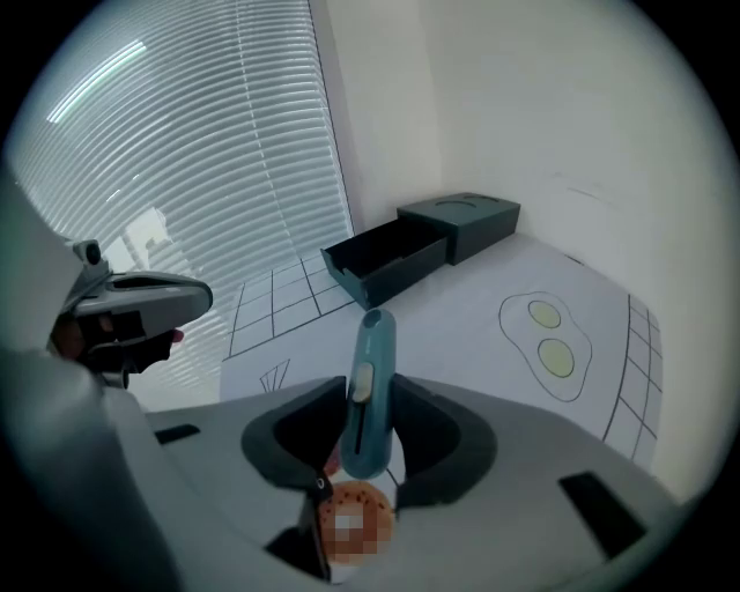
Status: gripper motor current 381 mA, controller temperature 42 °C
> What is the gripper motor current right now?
381 mA
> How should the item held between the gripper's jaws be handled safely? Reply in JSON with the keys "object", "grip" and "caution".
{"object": "teal box cutter", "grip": "hold it firmly by the sides of the handle", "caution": "keep the blade retracted and avoid pushing the slider"}
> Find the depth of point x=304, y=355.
about 18.0cm
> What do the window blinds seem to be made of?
Thin metal or plastic slats
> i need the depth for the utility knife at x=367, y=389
about 9.4cm
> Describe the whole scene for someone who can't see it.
A gripper holds a teal cutter with a pale slider above a white surface printed with grid lines and a drawing of two eggs or yolks in an outline. Behind it, a dark box with an open drawer sits near the corner of pale walls. Window blinds fill the left side, with another gripper or robot arm in front of them.
